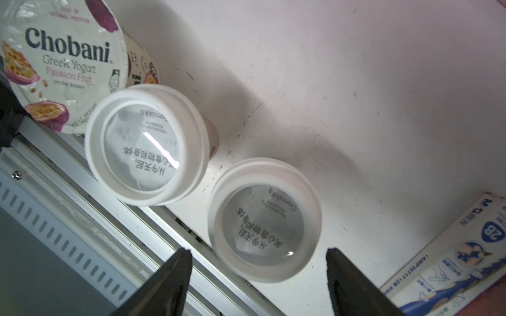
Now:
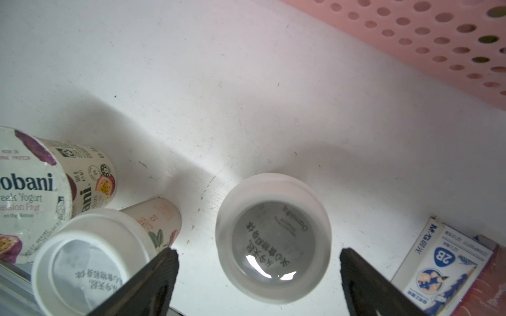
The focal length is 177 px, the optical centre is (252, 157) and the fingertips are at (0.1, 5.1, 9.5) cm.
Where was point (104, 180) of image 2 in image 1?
[151, 79]
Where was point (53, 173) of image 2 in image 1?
[111, 42]
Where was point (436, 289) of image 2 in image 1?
[474, 264]
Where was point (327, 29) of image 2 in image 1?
out of view
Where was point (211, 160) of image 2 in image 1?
[262, 84]
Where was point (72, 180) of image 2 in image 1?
[128, 56]
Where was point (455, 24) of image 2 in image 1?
out of view
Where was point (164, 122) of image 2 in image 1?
[221, 32]
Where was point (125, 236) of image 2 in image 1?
[187, 118]
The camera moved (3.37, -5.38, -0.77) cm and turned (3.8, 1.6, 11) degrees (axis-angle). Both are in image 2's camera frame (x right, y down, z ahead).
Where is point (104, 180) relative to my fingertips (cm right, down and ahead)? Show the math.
Match in image 1: (151, 79)
Lens distortion: small, but non-square pixels can throw off triangulation
Depth by eye ~ 16.0 cm
Right of the camera = (x - centre x) * depth / focal length = (104 - 252) * 16.0 / 177 = -13.4 cm
Down from the camera = (y - centre y) * depth / focal length = (180 - 157) * 16.0 / 177 = 2.1 cm
Offset = (right, down, depth) - fingertips = (-13.4, 2.1, 16.0) - (0.1, 5.1, 9.5) = (-13.5, -3.0, 6.5) cm
Would the fingertips close on that exact spot? no
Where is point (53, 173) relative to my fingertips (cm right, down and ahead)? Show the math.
Match in image 1: (111, 42)
Lens distortion: small, but non-square pixels can throw off triangulation
Depth by eye ~ 12.4 cm
Right of the camera = (x - centre x) * depth / focal length = (53 - 252) * 12.4 / 177 = -13.9 cm
Down from the camera = (y - centre y) * depth / focal length = (173 - 157) * 12.4 / 177 = 1.1 cm
Offset = (right, down, depth) - fingertips = (-13.9, 1.1, 12.4) - (0.1, 5.1, 9.5) = (-14.0, -4.0, 2.9) cm
Would the fingertips close on that exact spot? no
